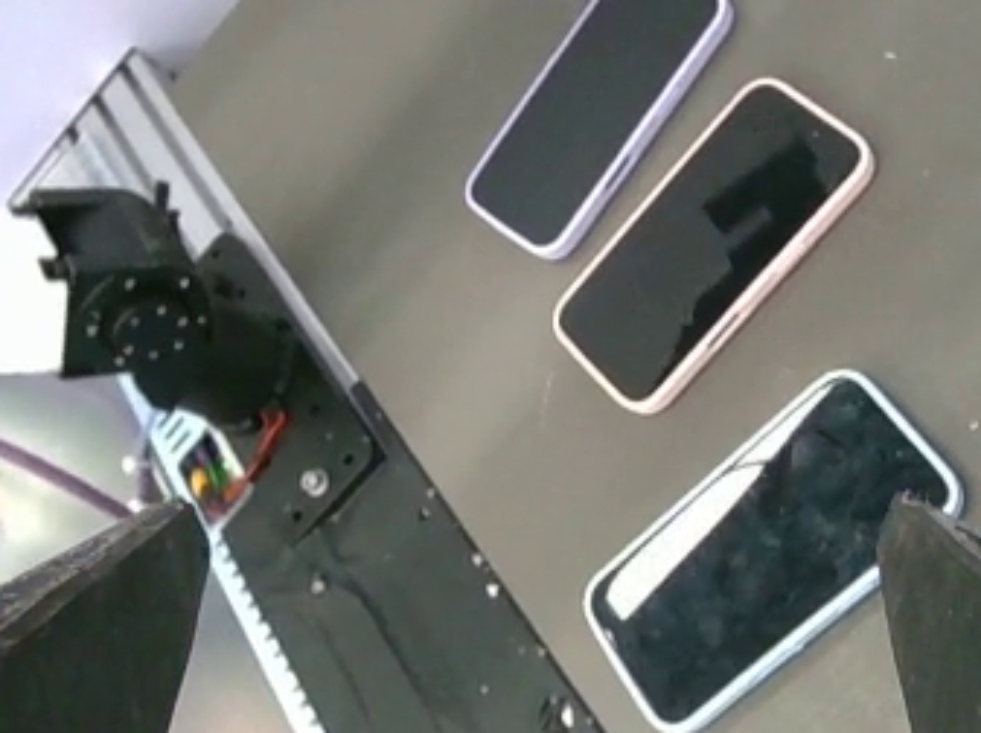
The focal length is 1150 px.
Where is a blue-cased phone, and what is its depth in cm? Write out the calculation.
Pixel: (772, 551)
Opposite edges: (622, 682), (914, 424)
Apparent size = sqrt((914 - 622)^2 + (682 - 424)^2) = 390 px
True size ≈ 15.4 cm
Depth = focal length * true size / apparent size = 1150 * 15.4 / 390 = 45.4 cm
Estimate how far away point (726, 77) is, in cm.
53.4
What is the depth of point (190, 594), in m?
0.144
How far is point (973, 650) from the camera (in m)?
0.117
